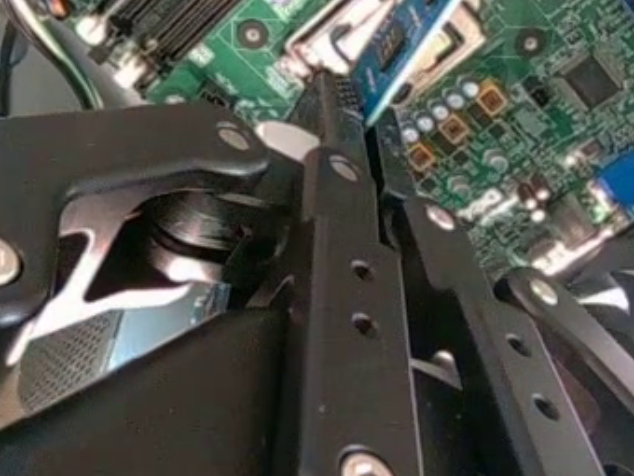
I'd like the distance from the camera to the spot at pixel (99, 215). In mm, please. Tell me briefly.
The camera is 96 millimeters from the spot at pixel (99, 215).
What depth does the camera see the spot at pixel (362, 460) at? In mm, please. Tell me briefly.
Approximately 71 millimeters.
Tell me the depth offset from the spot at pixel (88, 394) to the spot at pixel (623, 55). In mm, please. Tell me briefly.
Roughly 214 millimeters farther from the camera.
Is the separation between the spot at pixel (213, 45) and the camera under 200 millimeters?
no
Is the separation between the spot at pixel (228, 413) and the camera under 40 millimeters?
no
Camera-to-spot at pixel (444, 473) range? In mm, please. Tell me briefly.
I'd say 83 millimeters.
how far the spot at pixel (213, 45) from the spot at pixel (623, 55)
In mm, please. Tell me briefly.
Close to 160 millimeters.
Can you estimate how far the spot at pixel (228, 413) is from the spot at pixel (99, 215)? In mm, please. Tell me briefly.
About 34 millimeters, straight-line.
